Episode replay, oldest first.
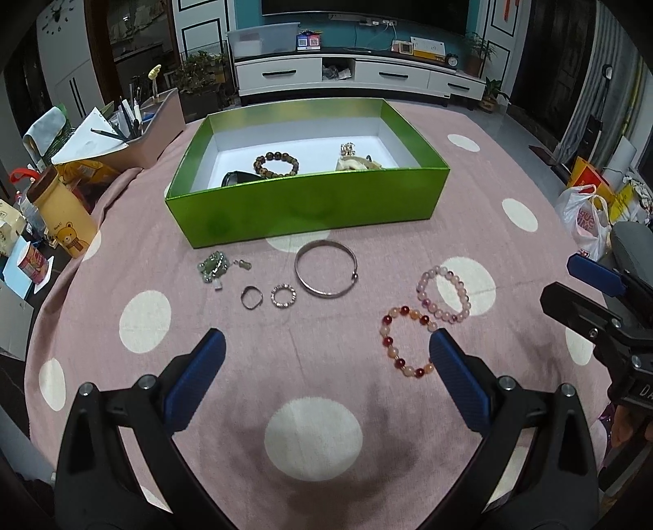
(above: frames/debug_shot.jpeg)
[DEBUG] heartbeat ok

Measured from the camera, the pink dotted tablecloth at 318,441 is 151 mm away.
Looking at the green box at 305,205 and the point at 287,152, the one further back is the point at 287,152.
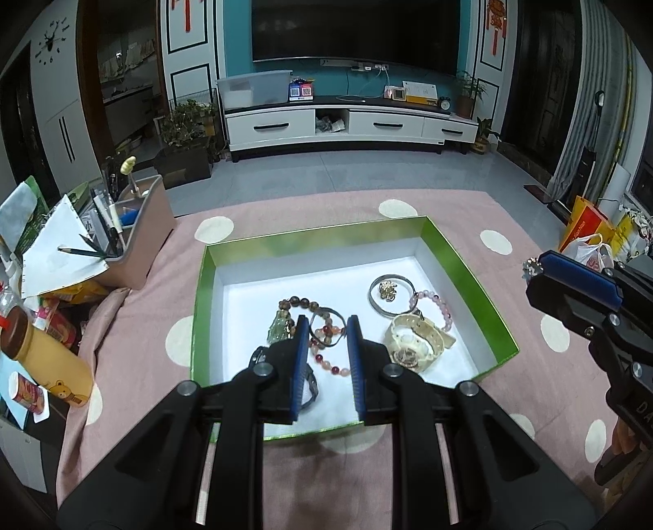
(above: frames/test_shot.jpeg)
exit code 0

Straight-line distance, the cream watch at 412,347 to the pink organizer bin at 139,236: 387 mm.
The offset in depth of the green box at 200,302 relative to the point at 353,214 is -216 mm.
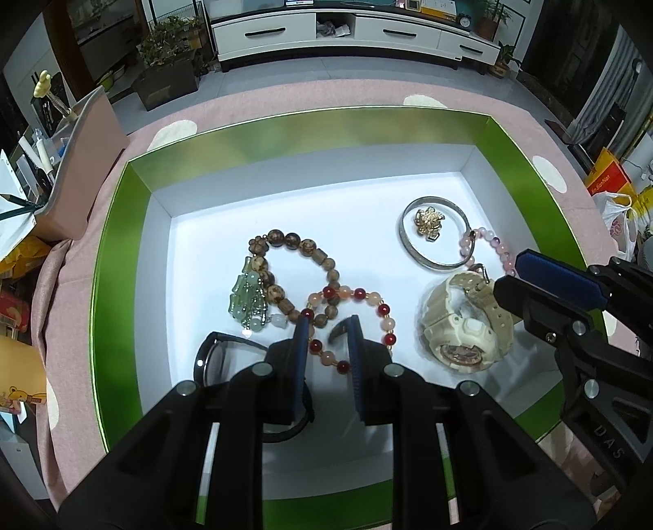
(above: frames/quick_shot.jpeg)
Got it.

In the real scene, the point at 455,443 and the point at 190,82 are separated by 1681 mm, point to point.
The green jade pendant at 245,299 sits 148 mm from the camera.
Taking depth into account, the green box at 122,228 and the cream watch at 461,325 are 203 mm apart.
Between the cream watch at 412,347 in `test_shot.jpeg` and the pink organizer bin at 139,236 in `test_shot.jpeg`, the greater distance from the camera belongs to the pink organizer bin.
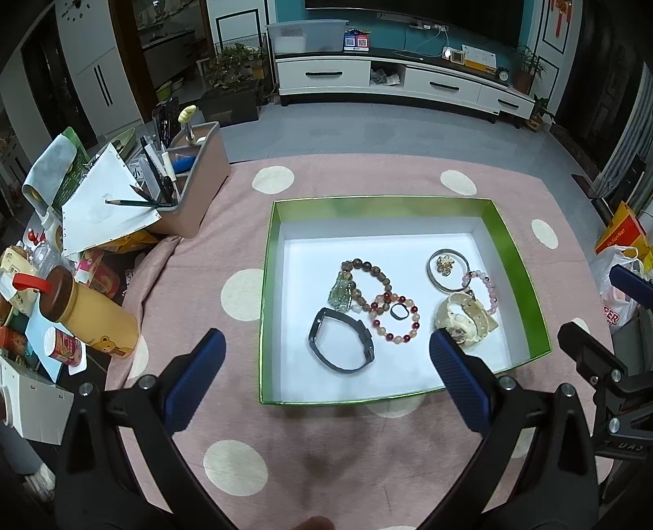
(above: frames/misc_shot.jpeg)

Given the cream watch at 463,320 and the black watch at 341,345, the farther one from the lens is the black watch.
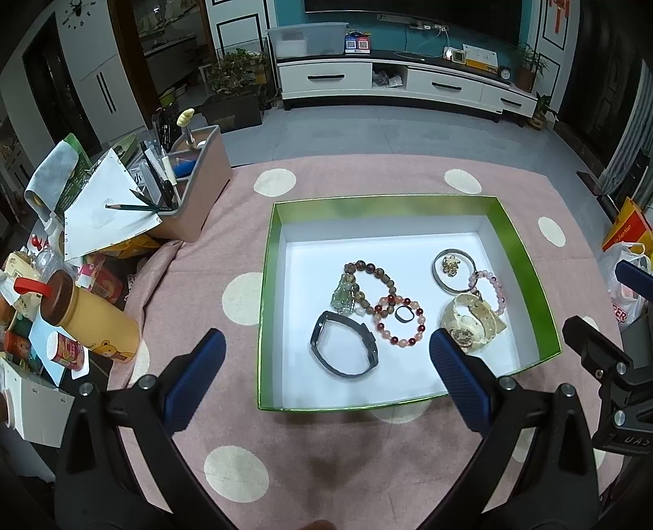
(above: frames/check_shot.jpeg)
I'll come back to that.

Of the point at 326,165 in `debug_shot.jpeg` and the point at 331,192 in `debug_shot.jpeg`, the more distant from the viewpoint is the point at 326,165 in `debug_shot.jpeg`.
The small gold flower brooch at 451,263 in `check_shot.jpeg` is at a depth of 283 mm.
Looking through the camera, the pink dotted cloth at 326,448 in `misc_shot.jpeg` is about 196 mm away.
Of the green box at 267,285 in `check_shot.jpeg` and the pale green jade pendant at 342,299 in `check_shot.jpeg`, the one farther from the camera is the pale green jade pendant.
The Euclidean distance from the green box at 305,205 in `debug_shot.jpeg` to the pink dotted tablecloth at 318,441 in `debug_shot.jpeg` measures 203 mm.
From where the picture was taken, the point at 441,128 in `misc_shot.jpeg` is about 1390 mm away.
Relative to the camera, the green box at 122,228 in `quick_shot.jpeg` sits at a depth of 114 mm.
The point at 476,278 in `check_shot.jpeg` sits 270 mm from the camera.
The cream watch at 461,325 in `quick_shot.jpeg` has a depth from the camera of 116 mm.
